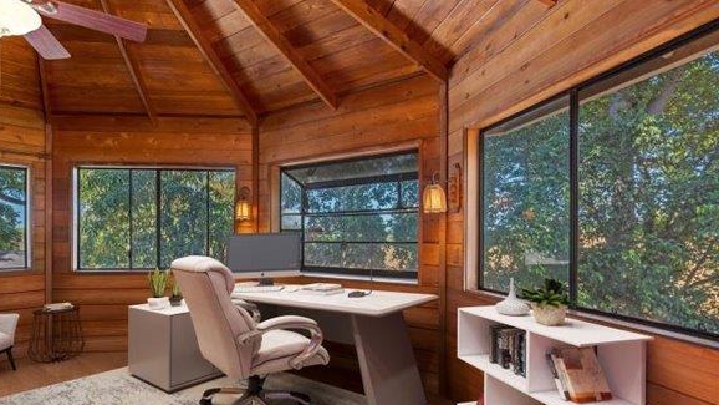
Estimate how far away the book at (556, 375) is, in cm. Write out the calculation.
Endpoints: (548, 352), (566, 401)
Physical span ≈ 22.1 cm
Apparent span = √((566 − 548)² + (401 − 352)²) = 52 px
Focal length ≈ 410 px
Distance from the camera = focal length × physical span ÷ apparent span = 410 × 22.1 ÷ 52 = 174.2 cm
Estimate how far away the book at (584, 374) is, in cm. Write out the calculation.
Endpoints: (552, 351), (610, 398)
Physical span ≈ 30.8 cm
Apparent span = √((610 − 552)² + (398 − 351)²) = 75 px
Distance from the camera = focal length × physical span ÷ apparent span = 410 × 30.8 ÷ 75 = 168.4 cm
